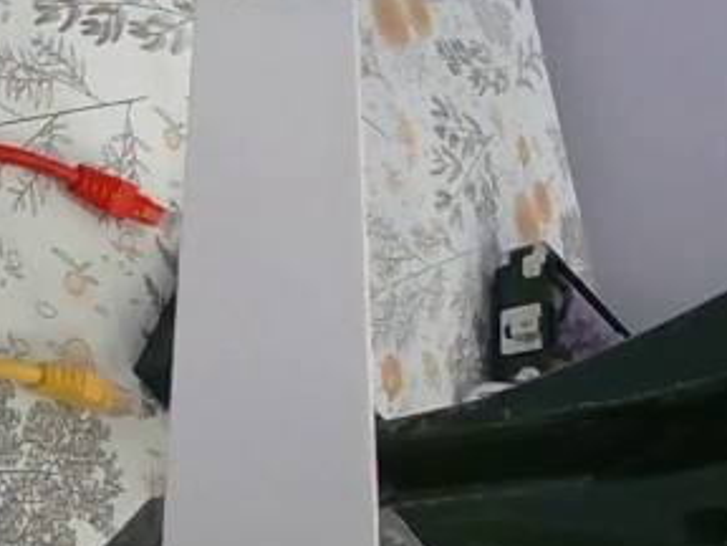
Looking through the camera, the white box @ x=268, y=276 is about 5.0 inches away.
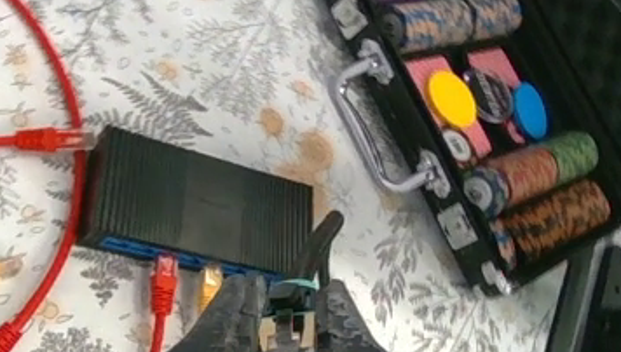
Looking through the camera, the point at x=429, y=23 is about 23.8 inches away.
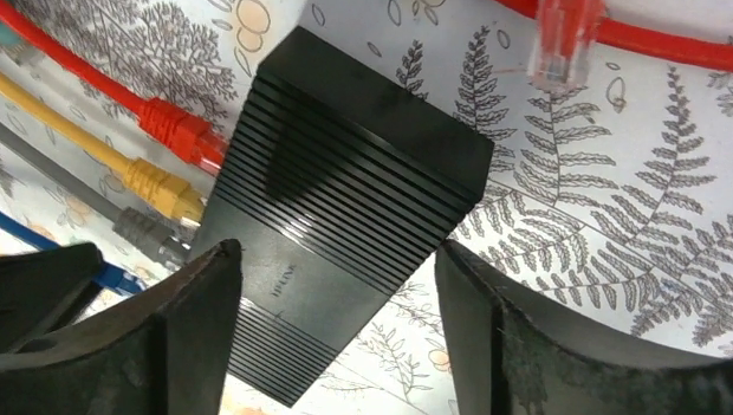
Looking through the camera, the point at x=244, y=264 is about 6.7 inches away.
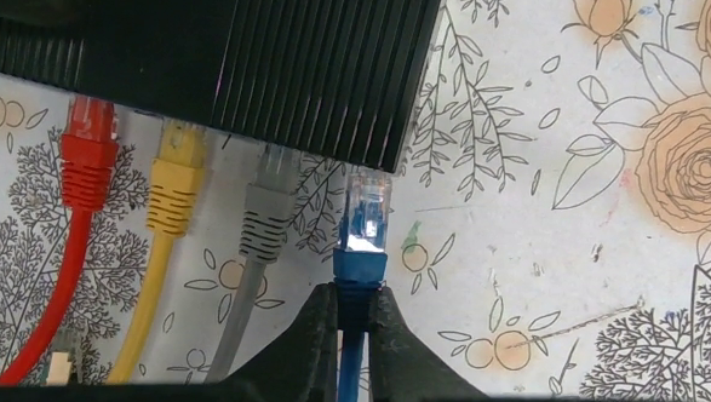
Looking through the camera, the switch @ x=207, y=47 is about 5.3 inches away.
